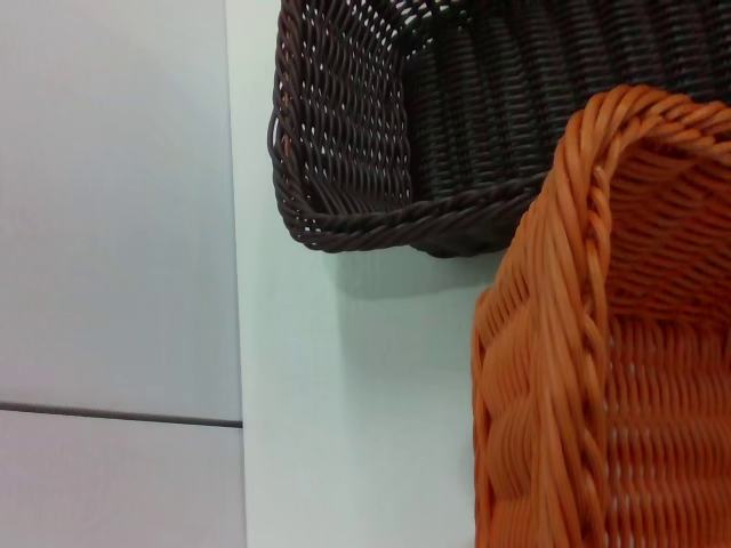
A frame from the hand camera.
Pixel (x=517, y=95) lies at a distance from the brown basket near (x=378, y=127) of about 7.8 cm.
Straight-line distance, pixel (x=255, y=17) to pixel (x=72, y=126): 20.4 cm.
Pixel (x=337, y=114) has a depth from the camera of 37.3 cm.
